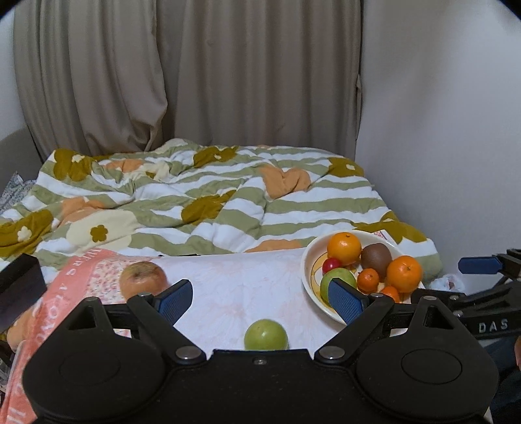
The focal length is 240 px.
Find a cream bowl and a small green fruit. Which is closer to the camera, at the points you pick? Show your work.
Cream bowl: at (308, 277), depth ≈ 35.0 cm
Small green fruit: at (266, 335), depth ≈ 25.2 cm
Compare the depths: 25.2 < 35.0
Closer: small green fruit
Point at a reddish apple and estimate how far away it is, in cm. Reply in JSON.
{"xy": [142, 280], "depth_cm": 29.0}
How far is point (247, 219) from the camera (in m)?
0.739
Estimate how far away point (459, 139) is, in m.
0.566
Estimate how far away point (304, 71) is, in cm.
114.1
